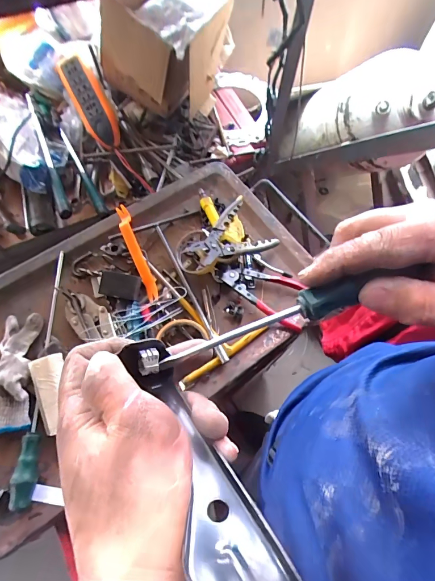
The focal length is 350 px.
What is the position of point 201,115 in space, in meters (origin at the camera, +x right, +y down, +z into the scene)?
(-0.040, -0.445, 0.877)

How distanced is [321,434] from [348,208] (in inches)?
58.48

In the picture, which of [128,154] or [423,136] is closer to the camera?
[423,136]

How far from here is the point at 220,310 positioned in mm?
611

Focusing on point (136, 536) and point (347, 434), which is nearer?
point (136, 536)

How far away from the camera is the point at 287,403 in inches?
19.02

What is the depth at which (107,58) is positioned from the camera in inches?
32.05

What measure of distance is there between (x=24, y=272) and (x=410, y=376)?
24.10 inches

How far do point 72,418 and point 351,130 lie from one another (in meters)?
0.826

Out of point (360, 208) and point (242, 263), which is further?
point (360, 208)

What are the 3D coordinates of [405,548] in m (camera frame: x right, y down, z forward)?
(0.089, 0.122, 0.164)

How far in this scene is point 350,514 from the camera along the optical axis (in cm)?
20.4

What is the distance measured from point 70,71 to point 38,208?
1.134ft

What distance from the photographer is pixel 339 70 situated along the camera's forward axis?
63.87 inches

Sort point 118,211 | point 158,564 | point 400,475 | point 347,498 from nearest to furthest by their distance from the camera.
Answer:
point 158,564, point 400,475, point 347,498, point 118,211

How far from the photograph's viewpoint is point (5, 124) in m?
0.787

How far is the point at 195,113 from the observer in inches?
34.95

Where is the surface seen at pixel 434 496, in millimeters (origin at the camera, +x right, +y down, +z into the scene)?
(99, 94, 158)

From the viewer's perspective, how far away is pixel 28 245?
782 mm

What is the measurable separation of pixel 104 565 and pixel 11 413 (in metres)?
0.466

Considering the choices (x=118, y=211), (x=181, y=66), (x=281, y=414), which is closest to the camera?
(x=281, y=414)

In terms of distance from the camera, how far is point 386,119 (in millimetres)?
737

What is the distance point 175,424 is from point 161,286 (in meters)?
0.476
